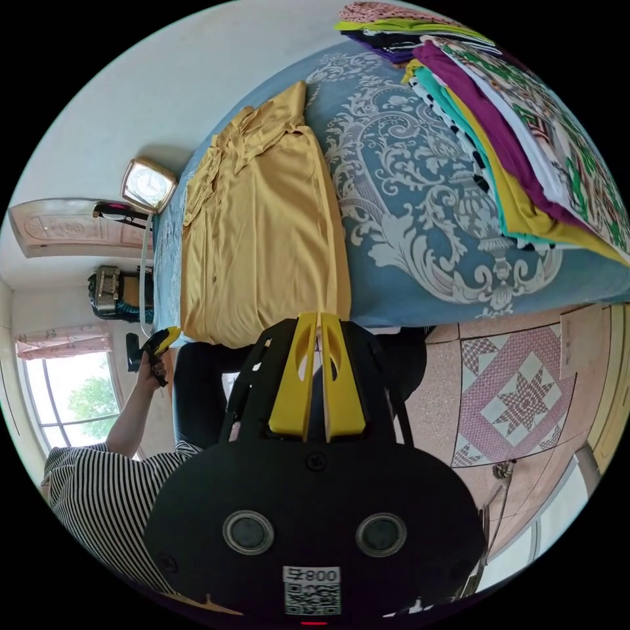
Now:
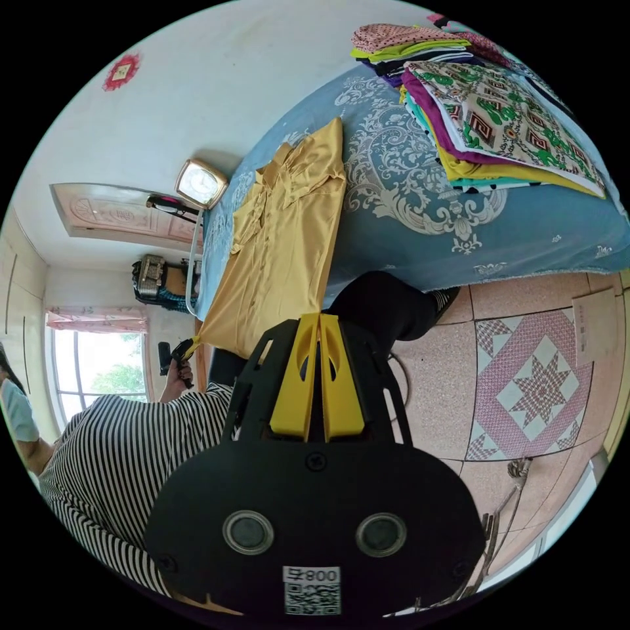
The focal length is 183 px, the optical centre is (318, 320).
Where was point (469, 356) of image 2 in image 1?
[454, 375]
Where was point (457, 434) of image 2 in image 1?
[442, 447]
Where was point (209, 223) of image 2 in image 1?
[159, 229]
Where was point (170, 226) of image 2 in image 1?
[121, 233]
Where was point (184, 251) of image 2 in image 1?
[138, 258]
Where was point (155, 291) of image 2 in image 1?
[113, 306]
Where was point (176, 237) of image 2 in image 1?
[128, 243]
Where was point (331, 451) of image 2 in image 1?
on the gripper
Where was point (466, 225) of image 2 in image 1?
[507, 294]
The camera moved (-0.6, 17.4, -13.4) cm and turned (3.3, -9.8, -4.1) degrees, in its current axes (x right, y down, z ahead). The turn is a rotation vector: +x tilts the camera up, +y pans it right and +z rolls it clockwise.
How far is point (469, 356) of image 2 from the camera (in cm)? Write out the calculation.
Match in image 1: (454, 375)
Lens distortion: too large to triangulate
Depth by eye: about 71.0 cm
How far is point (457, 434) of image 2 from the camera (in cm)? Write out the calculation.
Match in image 1: (442, 447)
Lens distortion: too large to triangulate
Depth by eye: about 69.6 cm
